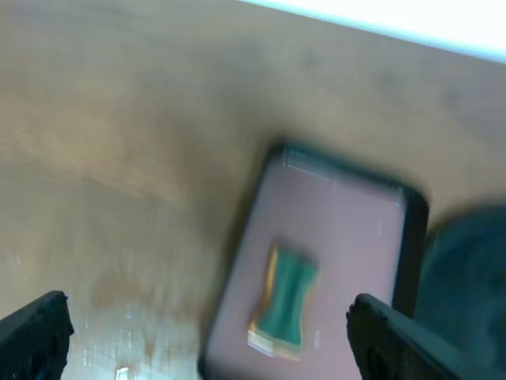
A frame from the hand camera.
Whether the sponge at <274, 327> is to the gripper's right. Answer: yes
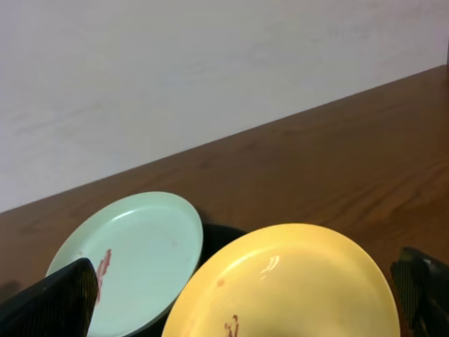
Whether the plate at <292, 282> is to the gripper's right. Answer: yes
